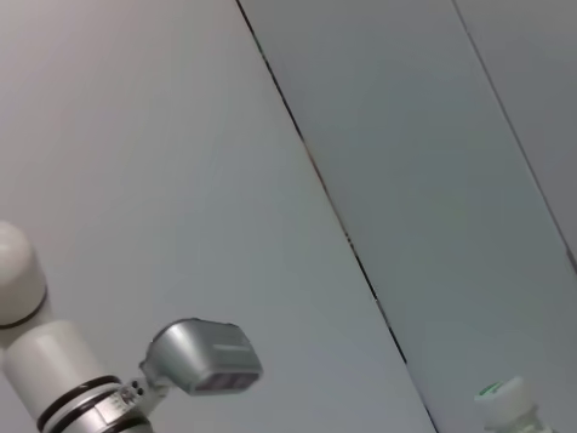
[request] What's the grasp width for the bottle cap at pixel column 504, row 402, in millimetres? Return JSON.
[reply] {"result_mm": 28}
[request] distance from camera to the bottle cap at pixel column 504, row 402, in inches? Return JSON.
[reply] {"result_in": 16.1}
